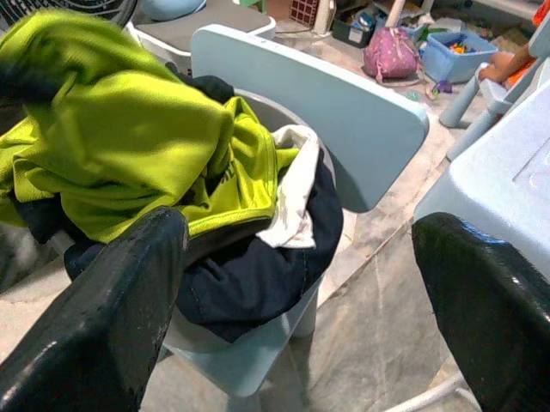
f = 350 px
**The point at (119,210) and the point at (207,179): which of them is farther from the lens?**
The point at (207,179).

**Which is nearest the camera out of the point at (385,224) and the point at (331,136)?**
The point at (331,136).

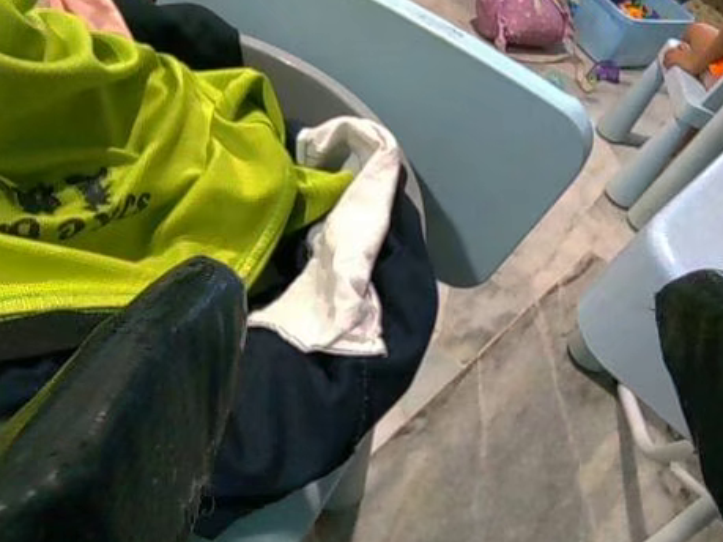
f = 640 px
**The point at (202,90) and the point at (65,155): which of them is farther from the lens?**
The point at (202,90).

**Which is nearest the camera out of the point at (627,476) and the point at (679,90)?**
The point at (627,476).

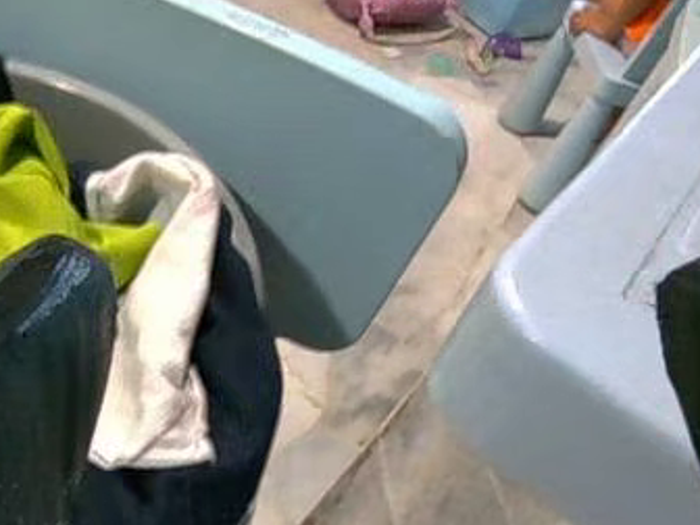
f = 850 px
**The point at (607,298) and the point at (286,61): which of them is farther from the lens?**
The point at (286,61).

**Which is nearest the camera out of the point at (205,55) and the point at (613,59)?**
The point at (205,55).

